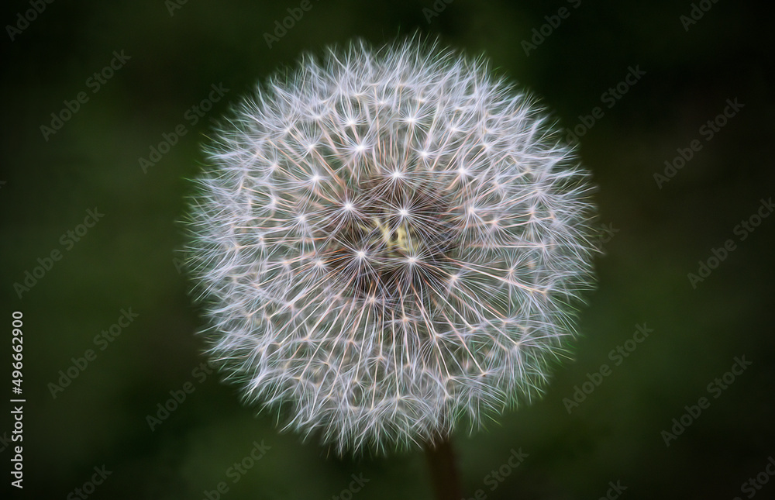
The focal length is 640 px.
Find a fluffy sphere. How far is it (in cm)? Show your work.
Position in the image: (390, 243)
Edge pixels: (287, 426), (486, 63)
Size in pixels = sqrt((486 - 287)^2 + (426 - 63)^2) = 414 px
True size ≈ 4.4 cm
Distance from the camera = focal length * true size / size in pixels = 640 * 4.4 / 414 = 6.8 cm
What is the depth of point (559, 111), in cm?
9.5
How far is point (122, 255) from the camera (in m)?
0.096
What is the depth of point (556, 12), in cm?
9.5
